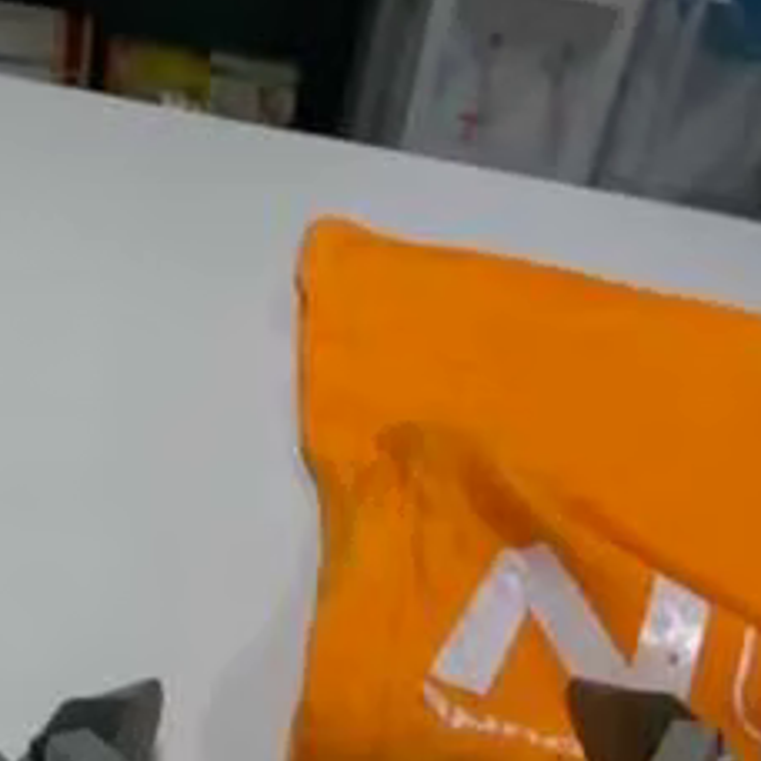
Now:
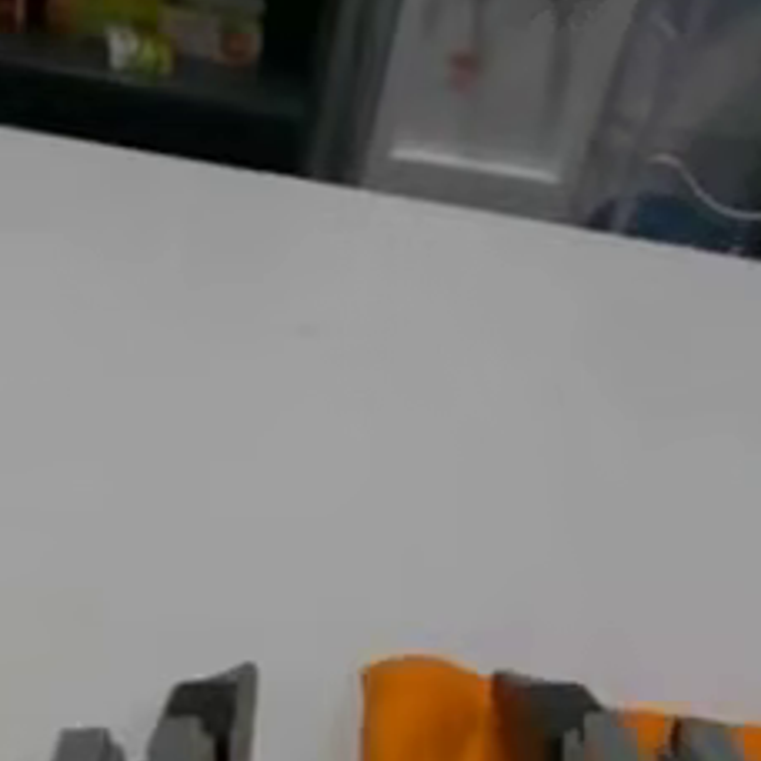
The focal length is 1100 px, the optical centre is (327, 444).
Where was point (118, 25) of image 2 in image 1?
[170, 90]
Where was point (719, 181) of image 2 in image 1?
hidden
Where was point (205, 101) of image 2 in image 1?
hidden
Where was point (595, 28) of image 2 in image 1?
[586, 91]
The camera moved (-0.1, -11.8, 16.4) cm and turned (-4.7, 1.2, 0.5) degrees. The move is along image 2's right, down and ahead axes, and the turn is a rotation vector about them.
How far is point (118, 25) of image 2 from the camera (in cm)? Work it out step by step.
In image 1: (170, 90)
Lens distortion: small
Without the rotation = (170, 90) rotated by (4.7, -1.2, -0.5) degrees = (138, -12)
Disparity in y = -12 - 25 = -37 px
Pixels from centre = -12 - 444 = -456 px
Depth = (focal length * move down - pixels from centre * move ahead) / disparity = (1100 * (-11.8) - (-456) * 16.4) / (-37) = (-12980 - (-7478.4)) / (-37) = -5501.6 / (-37) = 148.7 cm
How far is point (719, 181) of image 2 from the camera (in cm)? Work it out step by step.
In image 1: hidden, so can't triangulate
Depth ~ 167.8 cm
